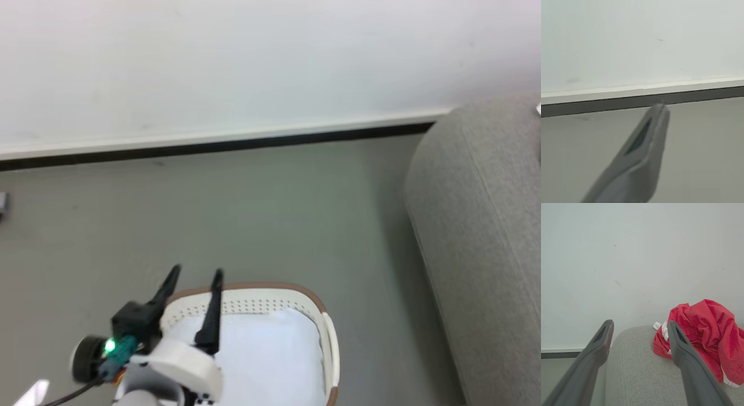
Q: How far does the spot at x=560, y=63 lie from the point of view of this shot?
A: Around 71.9 centimeters
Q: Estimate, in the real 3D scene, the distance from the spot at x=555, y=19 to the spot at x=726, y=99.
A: Around 47.5 centimeters
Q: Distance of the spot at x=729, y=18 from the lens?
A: Around 66.5 centimeters
